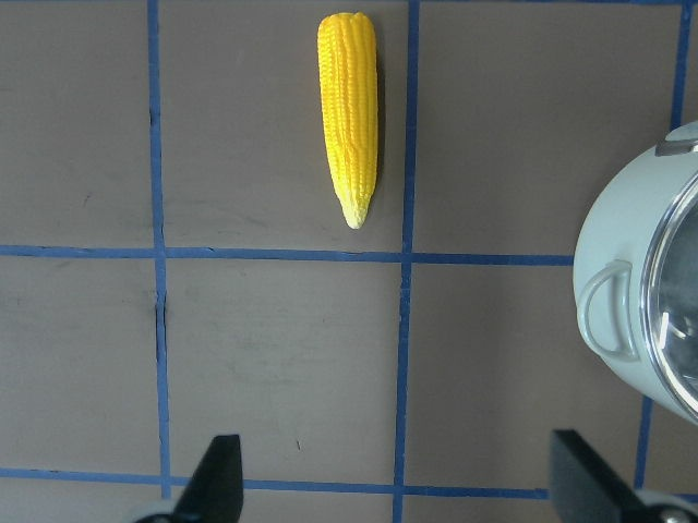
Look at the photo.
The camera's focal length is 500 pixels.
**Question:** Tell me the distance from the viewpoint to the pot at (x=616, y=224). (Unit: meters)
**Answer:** ~0.394m

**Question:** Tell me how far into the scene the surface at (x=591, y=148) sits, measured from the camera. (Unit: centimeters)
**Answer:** ~46.4cm

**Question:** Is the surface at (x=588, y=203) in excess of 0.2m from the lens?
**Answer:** Yes

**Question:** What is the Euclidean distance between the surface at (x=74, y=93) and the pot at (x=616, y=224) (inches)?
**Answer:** ~19.4in

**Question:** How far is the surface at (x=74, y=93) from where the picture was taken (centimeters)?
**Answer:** ~47.3cm

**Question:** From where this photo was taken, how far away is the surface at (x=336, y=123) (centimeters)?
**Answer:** ~43.0cm

